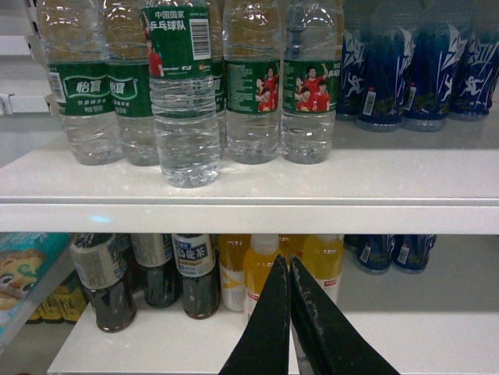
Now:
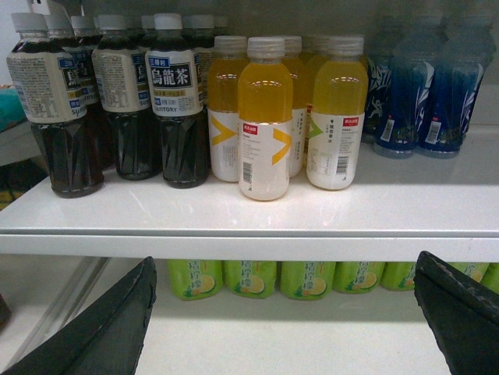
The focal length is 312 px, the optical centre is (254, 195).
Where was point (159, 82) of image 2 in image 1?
[183, 256]
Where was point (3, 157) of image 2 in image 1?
[53, 285]
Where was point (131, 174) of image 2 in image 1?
[158, 304]
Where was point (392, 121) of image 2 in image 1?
[369, 247]
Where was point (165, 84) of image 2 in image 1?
[187, 258]
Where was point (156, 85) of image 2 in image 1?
[180, 258]
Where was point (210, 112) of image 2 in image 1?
[221, 267]
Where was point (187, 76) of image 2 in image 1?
[204, 250]
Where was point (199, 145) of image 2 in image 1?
[213, 289]
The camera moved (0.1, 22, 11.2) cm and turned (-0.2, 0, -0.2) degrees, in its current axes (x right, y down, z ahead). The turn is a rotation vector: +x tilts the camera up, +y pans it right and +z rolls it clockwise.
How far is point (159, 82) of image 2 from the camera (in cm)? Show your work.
Same point in image 1: (183, 256)
Lens distortion: small
With the camera's turn undone = (183, 256) rotated by (0.2, 0, 0.2) degrees = (183, 255)
Disparity in y = 255 − 82 = 173 px
Pixels from centre = 255 − 195 = 60 px
Depth = (focal length × move down − pixels from centre × move ahead) / disparity = (312 × 22 − 60 × 11.2) / 173 = (6864 − 672) / 173 = 6192 / 173 = 35.8 cm
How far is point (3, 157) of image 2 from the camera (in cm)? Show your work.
Same point in image 1: (53, 285)
Lens distortion: small
With the camera's turn undone = (53, 285) rotated by (0.2, 0, 0.2) degrees = (53, 283)
Disparity in y = 283 − 157 = 126 px
Pixels from centre = 283 − 195 = 88 px
Depth = (focal length × move down − pixels from centre × move ahead) / disparity = (312 × 22 − 88 × 11.2) / 126 = (6864 − 985.6) / 126 = 5878.4 / 126 = 46.7 cm
